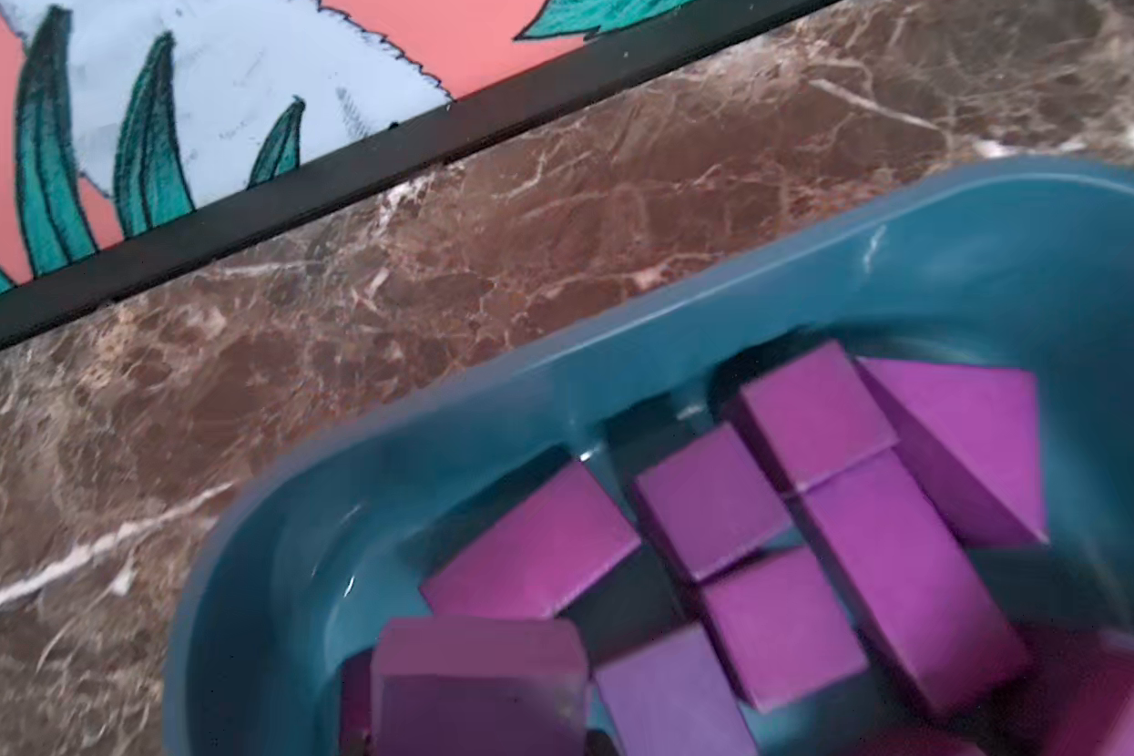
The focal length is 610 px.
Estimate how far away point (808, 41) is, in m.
0.219
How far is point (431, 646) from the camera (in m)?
0.085
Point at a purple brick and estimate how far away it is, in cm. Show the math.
Location: (559, 540)
Endpoints: (495, 523), (565, 606)
Span in the image = sqrt((565 - 495)^2 + (606 - 523)^2) = 109 px
Actual span ≈ 2.9 cm
Distance from the camera = focal length * actual span / span in the image = 610 * 2.9 / 109 = 16.2 cm
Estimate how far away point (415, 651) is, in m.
0.084
